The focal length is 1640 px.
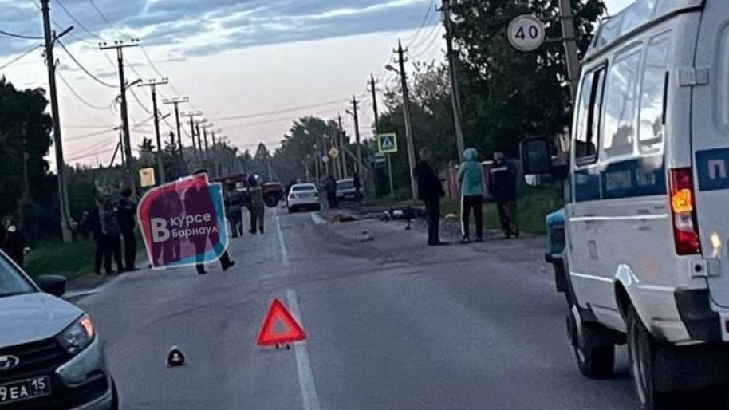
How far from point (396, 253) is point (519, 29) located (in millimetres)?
4795

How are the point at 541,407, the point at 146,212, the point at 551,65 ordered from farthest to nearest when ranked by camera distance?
the point at 551,65 > the point at 146,212 > the point at 541,407

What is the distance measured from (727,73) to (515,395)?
12.2 feet

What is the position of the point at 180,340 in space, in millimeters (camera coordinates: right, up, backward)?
(-2004, -1474, -17862)

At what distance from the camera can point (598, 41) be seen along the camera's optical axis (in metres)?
11.1

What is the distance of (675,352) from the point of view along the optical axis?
914cm

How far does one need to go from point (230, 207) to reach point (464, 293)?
27682mm

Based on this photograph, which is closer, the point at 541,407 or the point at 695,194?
the point at 695,194

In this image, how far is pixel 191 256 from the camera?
95.4 ft

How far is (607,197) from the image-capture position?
33.5ft

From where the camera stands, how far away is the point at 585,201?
11072 millimetres

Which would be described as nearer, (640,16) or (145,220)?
(640,16)

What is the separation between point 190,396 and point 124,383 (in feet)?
4.99

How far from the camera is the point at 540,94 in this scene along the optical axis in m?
49.7

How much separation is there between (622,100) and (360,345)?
6.16 m

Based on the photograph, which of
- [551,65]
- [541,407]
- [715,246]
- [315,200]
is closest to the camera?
[715,246]

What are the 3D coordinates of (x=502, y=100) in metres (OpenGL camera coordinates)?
(4.22, 3.19, -50.38)

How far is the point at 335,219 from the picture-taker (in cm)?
5640

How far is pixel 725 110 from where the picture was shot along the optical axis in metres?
8.59

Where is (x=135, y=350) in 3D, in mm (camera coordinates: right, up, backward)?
(-2404, -1531, -17232)

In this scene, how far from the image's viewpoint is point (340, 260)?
3032 cm

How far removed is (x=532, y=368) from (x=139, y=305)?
12182 mm

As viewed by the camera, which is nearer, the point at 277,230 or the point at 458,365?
the point at 458,365
